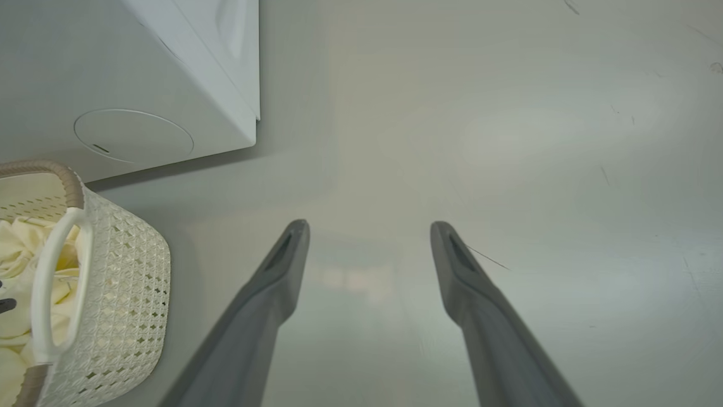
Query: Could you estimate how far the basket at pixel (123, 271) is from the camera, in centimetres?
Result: 26.1
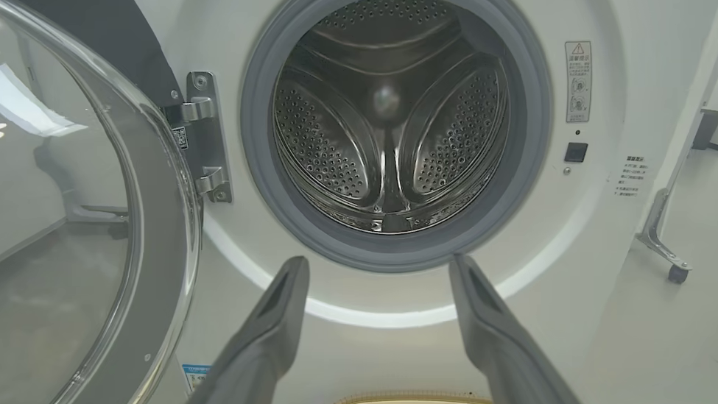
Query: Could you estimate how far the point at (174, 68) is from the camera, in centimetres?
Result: 35.2
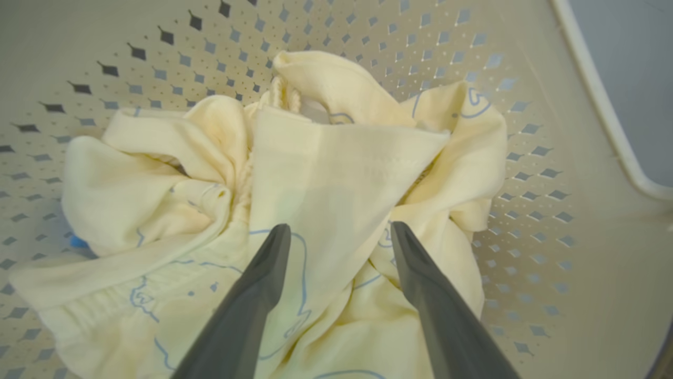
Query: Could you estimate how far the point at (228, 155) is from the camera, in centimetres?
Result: 12.3
